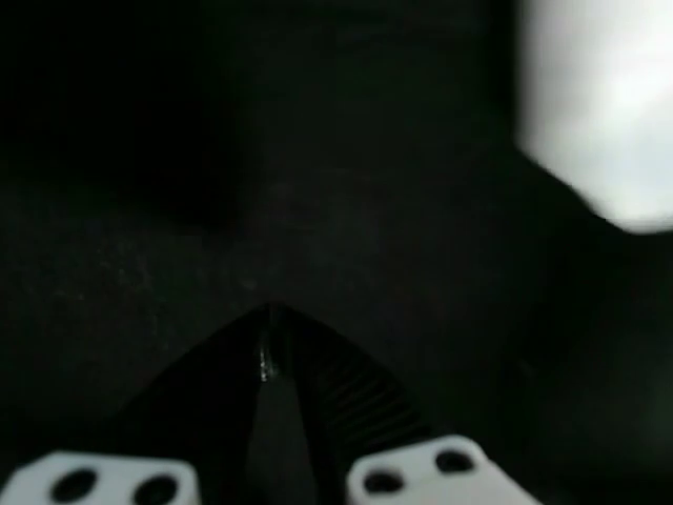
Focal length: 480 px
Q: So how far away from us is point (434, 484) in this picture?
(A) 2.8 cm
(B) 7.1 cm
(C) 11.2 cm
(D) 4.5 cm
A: B
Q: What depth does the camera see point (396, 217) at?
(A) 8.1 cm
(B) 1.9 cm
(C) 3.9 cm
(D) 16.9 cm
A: D
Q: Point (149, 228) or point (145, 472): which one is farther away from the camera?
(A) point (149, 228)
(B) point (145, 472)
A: A
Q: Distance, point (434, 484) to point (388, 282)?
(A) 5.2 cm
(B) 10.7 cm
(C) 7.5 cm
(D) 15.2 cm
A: B
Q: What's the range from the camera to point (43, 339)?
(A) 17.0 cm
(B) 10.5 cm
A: A
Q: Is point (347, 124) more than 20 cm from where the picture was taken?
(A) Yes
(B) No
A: B
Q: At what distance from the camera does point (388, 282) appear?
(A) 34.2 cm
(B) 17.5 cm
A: B
